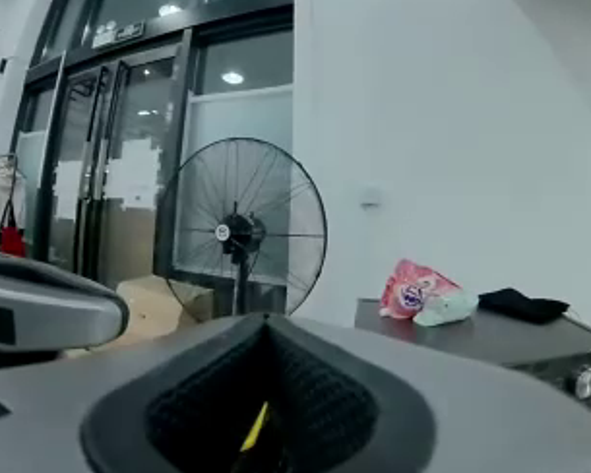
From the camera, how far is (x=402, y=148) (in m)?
1.31

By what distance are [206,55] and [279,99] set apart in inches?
31.94

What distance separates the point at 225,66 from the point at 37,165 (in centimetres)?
225.7

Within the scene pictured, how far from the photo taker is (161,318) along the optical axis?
138.7 centimetres

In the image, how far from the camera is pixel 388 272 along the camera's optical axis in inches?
53.31

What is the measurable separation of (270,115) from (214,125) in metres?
0.42

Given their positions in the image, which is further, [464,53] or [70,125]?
[70,125]

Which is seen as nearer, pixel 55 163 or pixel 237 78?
pixel 237 78

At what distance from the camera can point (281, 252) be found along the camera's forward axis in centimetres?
147.3

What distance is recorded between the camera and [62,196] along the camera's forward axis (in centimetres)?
221.3

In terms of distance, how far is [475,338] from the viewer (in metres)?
0.66

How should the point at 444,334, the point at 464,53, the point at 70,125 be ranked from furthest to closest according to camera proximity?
the point at 70,125 → the point at 464,53 → the point at 444,334

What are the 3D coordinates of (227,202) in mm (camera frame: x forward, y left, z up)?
(1409, 333, 162)

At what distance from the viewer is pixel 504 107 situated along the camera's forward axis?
1.18 m

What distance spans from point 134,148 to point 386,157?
1844 mm

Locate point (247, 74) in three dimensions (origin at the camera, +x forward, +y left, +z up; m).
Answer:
(1.836, 0.332, 1.138)

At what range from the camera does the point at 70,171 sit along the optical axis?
2.18 meters

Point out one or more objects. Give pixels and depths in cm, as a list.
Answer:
- machine (516, 334): 64.7 cm
